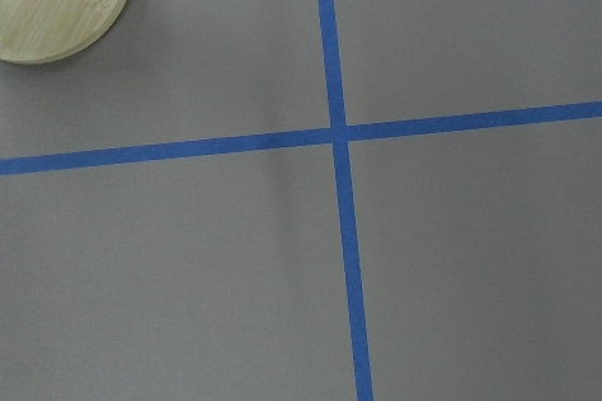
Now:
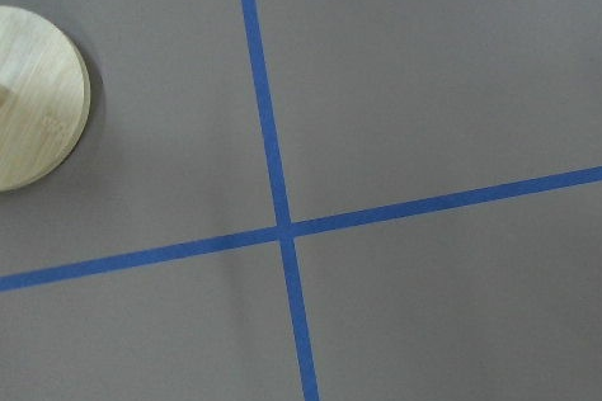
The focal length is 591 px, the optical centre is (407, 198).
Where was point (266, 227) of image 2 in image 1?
[318, 128]
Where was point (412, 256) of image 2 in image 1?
[474, 173]
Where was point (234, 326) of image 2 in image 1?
[277, 232]
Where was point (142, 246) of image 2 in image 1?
[183, 138]
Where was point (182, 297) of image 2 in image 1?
[223, 196]
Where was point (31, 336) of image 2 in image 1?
[57, 225]
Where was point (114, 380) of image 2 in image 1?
[146, 278]
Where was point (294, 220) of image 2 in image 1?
[349, 123]
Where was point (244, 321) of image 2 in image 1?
[289, 227]
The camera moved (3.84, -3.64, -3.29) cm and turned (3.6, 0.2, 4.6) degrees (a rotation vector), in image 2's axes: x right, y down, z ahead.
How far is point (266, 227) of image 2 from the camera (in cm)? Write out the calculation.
Same point in image 1: (318, 128)
Lens distortion: small
Corrected for the turn = (318, 128) rotated by (-3.6, -0.2, -4.6) degrees = (313, 173)
Disparity in y = 173 - 227 = -54 px
Pixels from centre = 173 - 198 = -25 px
Depth = (focal length * move down - pixels from centre * move ahead) / disparity = (591 * (-3.64) - (-25) * (-3.29)) / (-54) = (-2151.24 - 82.25) / (-54) = -2233.49 / (-54) = 41.4 cm
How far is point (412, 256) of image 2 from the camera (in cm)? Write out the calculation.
Same point in image 1: (474, 173)
Lens distortion: small
Corrected for the turn = (474, 173) rotated by (-3.6, -0.2, -4.6) degrees = (471, 205)
Disparity in x = 471 - 412 = 59 px
Pixels from centre = 471 - 407 = 64 px
Depth = (focal length * move right - pixels from centre * move ahead) / disparity = (591 * 3.84 - 64 * (-3.29)) / 59 = (2269.44 - (-210.56)) / 59 = 2480 / 59 = 42.0 cm
